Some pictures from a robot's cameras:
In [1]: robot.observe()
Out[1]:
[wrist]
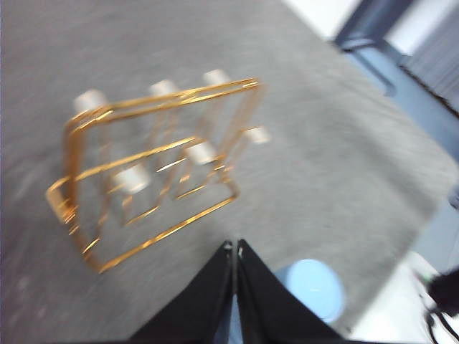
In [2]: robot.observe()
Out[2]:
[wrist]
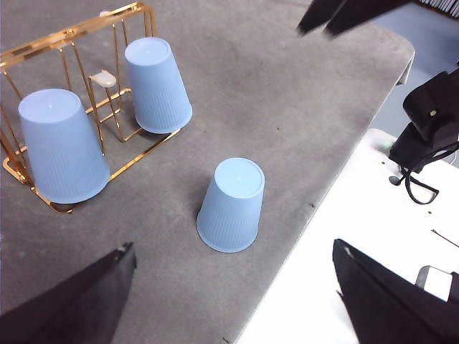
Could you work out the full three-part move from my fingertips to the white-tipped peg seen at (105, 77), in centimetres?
15 cm left, 4 cm up, 27 cm forward
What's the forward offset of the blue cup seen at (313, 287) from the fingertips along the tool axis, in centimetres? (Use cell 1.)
About 14 cm
